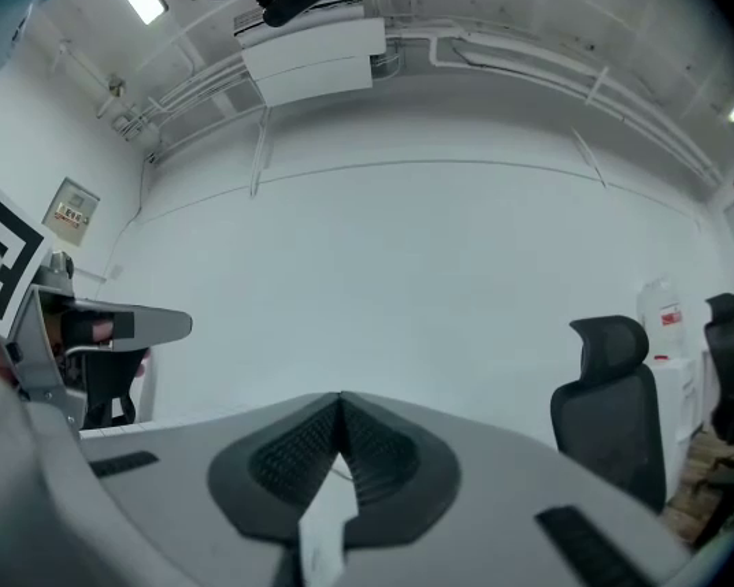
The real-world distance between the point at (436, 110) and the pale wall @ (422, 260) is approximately 52.0 in.
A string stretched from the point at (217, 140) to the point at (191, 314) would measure 69.9 in.
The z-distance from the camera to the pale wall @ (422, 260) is 35.7 in.
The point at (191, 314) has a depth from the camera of 37.0 in.
